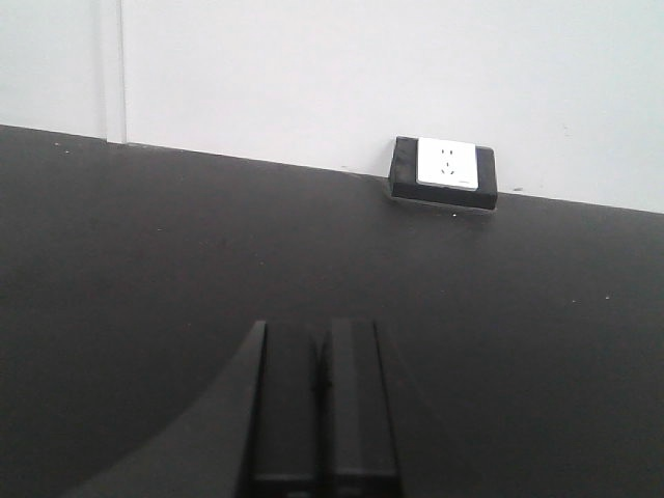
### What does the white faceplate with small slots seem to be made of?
It seems to be made of plastic.

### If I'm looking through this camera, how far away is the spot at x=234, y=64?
~758mm

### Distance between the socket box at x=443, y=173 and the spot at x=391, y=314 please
~341mm

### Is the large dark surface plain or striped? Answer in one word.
Plain

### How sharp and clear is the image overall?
The image is a bit soft and grainy, but the main things in it can still be made out.

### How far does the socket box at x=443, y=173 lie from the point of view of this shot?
~737mm

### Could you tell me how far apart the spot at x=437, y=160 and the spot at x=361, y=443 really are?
~705mm

